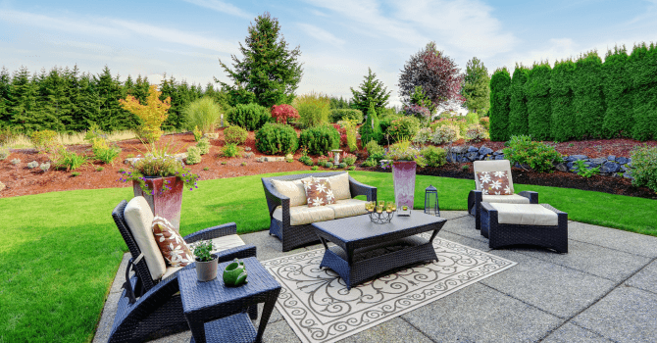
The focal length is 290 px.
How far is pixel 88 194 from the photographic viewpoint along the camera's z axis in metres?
7.33

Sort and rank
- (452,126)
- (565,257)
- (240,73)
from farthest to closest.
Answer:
(240,73) > (452,126) > (565,257)

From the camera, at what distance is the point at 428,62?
1869 cm

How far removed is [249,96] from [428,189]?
15.8m

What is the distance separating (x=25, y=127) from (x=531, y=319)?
2324 cm

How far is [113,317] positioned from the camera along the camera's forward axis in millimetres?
2262

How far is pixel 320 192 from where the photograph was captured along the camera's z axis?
13.9 feet

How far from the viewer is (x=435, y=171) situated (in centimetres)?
964

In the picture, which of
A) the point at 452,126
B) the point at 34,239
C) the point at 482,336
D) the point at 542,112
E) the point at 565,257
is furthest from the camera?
the point at 452,126

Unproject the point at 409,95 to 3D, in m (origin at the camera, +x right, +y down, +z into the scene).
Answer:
(5.47, -5.14, 19.81)

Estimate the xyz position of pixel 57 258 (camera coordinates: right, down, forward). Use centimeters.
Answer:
(-322, 103, 348)

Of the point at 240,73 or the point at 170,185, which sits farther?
the point at 240,73

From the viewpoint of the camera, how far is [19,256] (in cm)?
356

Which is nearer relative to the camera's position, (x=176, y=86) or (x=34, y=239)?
(x=34, y=239)

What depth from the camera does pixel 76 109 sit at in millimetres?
17312

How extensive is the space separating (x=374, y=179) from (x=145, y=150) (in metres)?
8.72

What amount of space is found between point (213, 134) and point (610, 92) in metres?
13.3

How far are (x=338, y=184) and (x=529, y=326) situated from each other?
2.99 metres

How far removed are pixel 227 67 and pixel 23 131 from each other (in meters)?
11.6

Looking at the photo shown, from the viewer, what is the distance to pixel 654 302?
2295 millimetres

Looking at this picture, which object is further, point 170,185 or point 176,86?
point 176,86

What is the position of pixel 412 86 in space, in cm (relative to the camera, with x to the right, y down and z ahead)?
(563, -570, 1967)

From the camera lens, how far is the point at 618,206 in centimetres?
514
